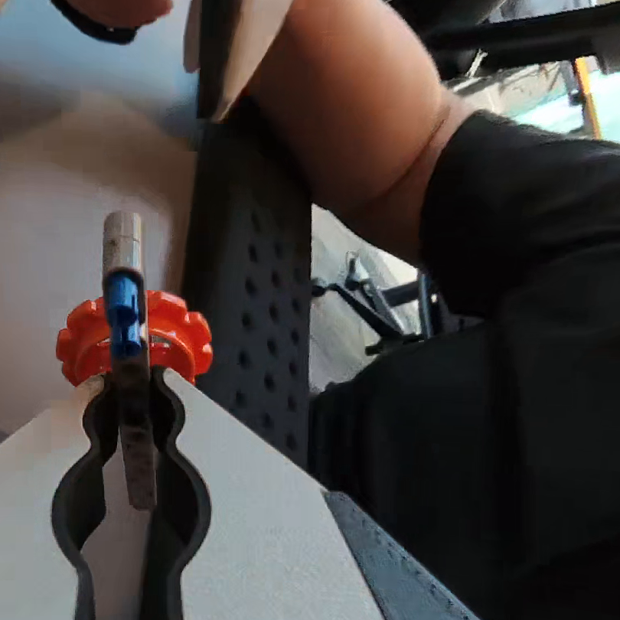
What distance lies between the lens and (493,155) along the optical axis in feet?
1.386

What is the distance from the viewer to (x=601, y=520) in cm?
29.2

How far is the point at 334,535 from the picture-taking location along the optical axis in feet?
0.285

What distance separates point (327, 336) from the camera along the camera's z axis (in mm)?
2263

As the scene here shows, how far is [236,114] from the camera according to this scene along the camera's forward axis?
1.232 feet

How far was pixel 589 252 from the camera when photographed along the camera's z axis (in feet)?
1.250
